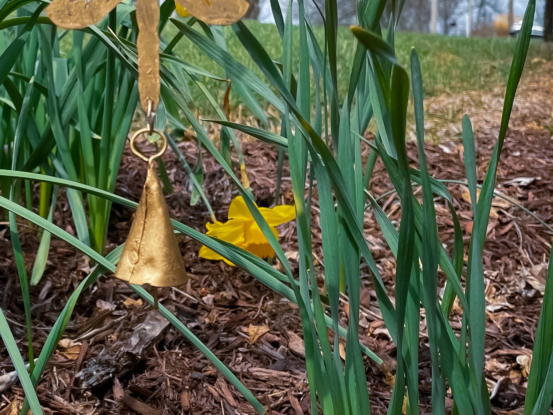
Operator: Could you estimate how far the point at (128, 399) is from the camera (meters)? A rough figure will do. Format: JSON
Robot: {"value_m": 0.67}
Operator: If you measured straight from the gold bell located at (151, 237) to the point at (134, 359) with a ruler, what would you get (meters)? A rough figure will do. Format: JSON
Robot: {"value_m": 0.31}
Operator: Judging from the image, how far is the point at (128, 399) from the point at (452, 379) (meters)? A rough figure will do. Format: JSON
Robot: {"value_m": 0.29}
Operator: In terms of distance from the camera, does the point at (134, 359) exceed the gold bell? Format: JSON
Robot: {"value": true}
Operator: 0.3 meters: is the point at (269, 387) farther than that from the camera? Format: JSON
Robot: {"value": true}
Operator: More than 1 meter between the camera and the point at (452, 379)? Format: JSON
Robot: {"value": false}
